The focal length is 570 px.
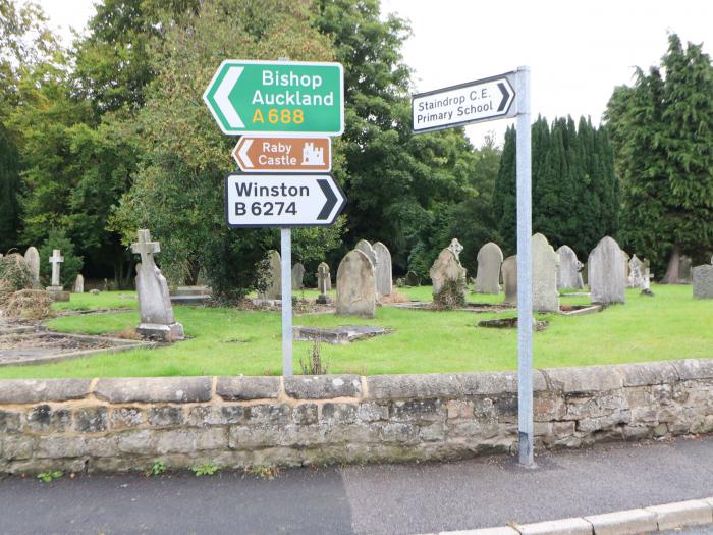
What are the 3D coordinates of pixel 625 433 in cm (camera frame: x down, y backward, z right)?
(135, -466, 219)

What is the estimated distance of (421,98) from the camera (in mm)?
4547

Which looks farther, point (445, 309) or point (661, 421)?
point (445, 309)

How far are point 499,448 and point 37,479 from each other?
3.32m

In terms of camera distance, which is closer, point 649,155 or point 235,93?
point 235,93

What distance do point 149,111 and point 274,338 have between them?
28.4 feet

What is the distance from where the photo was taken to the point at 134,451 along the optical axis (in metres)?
4.02

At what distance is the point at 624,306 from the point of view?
12977 millimetres

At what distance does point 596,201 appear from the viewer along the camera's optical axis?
2827cm

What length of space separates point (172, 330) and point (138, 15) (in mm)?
23029

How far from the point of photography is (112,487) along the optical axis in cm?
384

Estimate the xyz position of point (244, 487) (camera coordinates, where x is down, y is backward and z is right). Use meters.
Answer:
(1.48, -3.85, -0.75)

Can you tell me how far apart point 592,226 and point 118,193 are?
74.7ft

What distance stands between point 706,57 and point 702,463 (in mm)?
29175

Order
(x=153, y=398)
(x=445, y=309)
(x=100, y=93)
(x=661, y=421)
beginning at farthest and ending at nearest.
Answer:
(x=100, y=93) → (x=445, y=309) → (x=661, y=421) → (x=153, y=398)

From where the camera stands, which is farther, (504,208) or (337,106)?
(504,208)

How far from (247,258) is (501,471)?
1117cm

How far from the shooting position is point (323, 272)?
56.9 feet

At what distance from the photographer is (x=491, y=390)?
4332 mm

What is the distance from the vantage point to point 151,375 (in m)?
5.68

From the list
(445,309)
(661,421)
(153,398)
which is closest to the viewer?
(153,398)

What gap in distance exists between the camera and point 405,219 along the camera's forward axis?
1077 inches

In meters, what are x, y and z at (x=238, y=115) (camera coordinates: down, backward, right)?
(-1.14, -4.31, -0.89)
